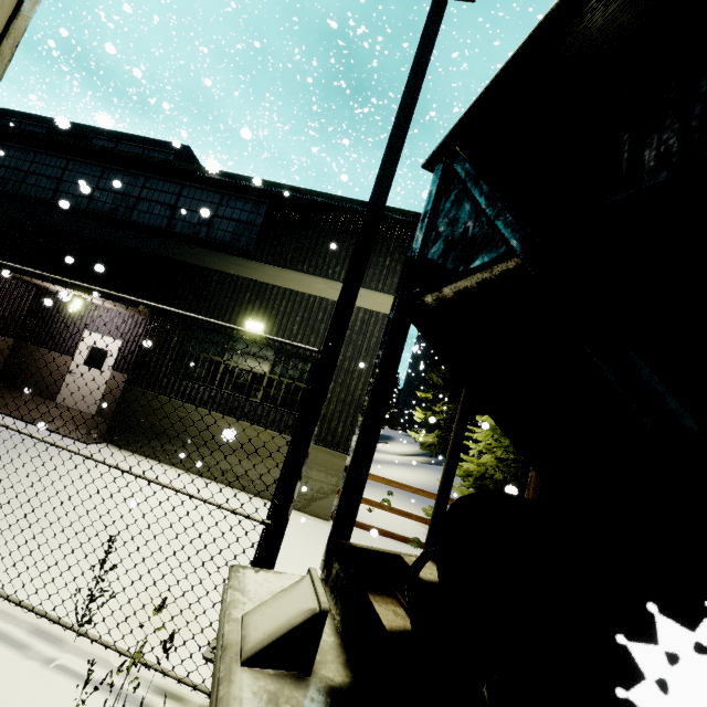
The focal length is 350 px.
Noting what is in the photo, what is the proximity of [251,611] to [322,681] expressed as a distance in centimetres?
41

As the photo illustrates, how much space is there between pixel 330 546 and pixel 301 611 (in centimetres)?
65

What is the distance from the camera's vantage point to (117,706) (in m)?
2.65

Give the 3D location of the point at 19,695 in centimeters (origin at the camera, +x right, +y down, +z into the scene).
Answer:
(-238, 243, 252)

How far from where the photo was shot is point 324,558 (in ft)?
6.94

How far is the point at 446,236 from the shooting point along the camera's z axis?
198 cm

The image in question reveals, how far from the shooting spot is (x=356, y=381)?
846cm

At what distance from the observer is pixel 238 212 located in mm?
9766

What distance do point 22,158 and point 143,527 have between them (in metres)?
12.4

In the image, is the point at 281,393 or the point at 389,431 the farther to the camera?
the point at 389,431

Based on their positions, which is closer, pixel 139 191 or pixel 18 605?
pixel 18 605

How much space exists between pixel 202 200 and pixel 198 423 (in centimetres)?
617

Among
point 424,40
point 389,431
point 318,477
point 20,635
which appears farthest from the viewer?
point 389,431

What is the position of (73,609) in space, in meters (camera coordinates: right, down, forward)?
(-2.71, 2.47, 3.42)

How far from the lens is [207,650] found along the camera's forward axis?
3.37m

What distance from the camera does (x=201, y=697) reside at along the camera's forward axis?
2.91m

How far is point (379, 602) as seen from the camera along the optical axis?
79.8 inches

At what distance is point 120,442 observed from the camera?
878 centimetres

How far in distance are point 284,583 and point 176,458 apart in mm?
7797

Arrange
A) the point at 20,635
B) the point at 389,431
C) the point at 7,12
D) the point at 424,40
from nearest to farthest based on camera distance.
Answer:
the point at 7,12
the point at 20,635
the point at 424,40
the point at 389,431

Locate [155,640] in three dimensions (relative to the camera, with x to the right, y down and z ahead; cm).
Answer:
(-187, 270, 333)

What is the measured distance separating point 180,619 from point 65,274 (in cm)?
998
